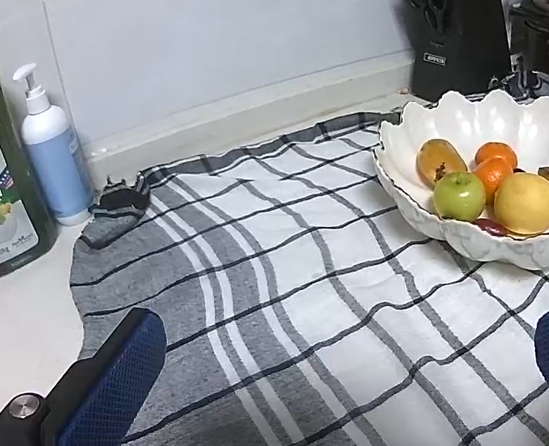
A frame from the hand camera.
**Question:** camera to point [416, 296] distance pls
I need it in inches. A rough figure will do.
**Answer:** Point [416, 296] sits about 13 in away.

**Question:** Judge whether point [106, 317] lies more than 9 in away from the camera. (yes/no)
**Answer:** yes

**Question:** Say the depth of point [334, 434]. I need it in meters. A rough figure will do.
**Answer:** Estimated at 0.26 m.

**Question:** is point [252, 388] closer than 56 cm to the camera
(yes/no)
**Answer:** yes

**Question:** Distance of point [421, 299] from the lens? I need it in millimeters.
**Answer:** Looks like 338 mm.

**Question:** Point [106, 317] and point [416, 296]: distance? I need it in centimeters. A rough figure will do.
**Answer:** Roughly 26 cm.

